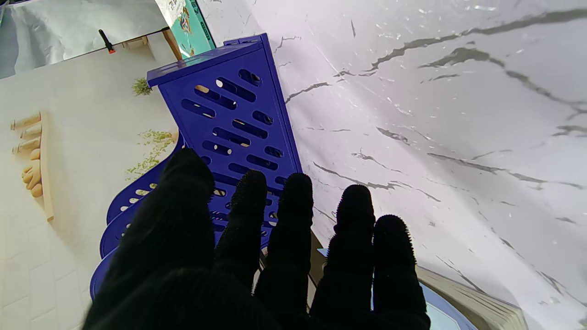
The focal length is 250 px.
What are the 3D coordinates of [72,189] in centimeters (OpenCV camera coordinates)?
(-57.4, 4.5, 67.5)

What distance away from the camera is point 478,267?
0.150 m

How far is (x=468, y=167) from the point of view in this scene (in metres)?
0.127

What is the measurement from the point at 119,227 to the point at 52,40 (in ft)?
8.398

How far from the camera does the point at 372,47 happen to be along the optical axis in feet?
0.480

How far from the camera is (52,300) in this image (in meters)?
0.519

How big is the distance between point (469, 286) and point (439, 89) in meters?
0.132

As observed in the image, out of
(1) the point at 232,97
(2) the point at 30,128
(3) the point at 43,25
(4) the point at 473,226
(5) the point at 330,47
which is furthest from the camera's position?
(3) the point at 43,25

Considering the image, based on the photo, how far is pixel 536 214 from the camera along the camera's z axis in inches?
4.24

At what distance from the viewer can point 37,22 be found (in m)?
2.090

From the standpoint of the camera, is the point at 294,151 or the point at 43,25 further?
the point at 43,25

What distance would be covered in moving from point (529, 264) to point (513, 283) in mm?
21

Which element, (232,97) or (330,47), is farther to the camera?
(232,97)

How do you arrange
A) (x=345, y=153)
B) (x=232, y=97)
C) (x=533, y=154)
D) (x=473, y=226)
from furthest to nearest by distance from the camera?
(x=232, y=97) → (x=345, y=153) → (x=473, y=226) → (x=533, y=154)

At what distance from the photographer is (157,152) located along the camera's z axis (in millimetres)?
751

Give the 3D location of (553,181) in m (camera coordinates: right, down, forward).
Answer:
(0.106, 0.003, 0.097)

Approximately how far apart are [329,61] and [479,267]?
0.551 feet

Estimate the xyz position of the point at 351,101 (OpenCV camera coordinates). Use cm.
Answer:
(5.0, -5.4, 18.6)

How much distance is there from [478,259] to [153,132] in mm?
858

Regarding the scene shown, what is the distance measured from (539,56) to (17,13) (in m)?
3.548

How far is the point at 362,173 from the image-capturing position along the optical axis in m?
0.217

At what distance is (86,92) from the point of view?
0.898 metres

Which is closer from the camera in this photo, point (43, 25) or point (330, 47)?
point (330, 47)
